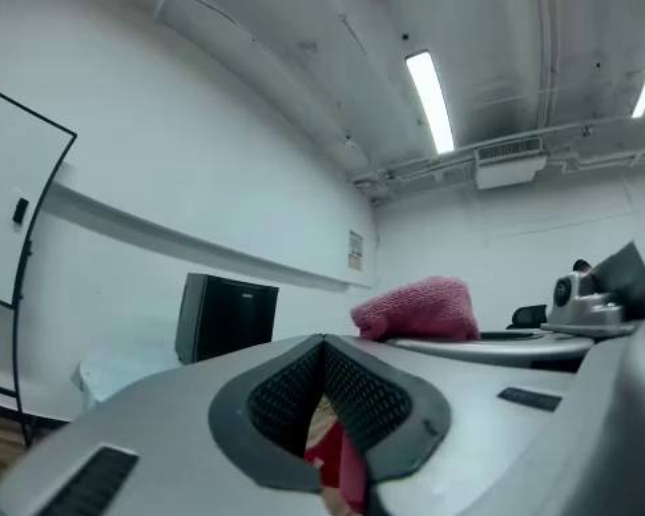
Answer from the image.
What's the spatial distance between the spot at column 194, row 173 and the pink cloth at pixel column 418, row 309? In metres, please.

1.51

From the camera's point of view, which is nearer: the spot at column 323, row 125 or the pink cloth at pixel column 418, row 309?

pink cloth at pixel column 418, row 309

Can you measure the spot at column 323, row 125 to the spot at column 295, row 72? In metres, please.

0.68

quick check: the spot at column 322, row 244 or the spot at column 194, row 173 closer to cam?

spot at column 194, row 173

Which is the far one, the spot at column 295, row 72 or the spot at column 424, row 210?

spot at column 424, row 210

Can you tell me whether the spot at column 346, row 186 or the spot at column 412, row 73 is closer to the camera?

spot at column 412, row 73

